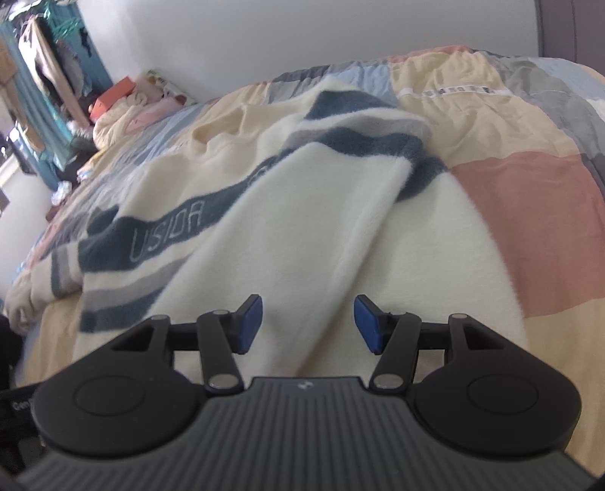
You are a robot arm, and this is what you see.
Input: Is pixel (458, 187) or pixel (163, 34) the nearer one?
Output: Of pixel (163, 34) and pixel (458, 187), the one nearer the lens is pixel (458, 187).
Input: Report the depth value at pixel (224, 189).
Output: The z-distance from the camera to pixel (224, 189) is 13.8 inches.
Input: What's nearer the camera in this picture, pixel (356, 306) or pixel (446, 133)?
Output: Between pixel (356, 306) and pixel (446, 133), the one more in the foreground is pixel (356, 306).
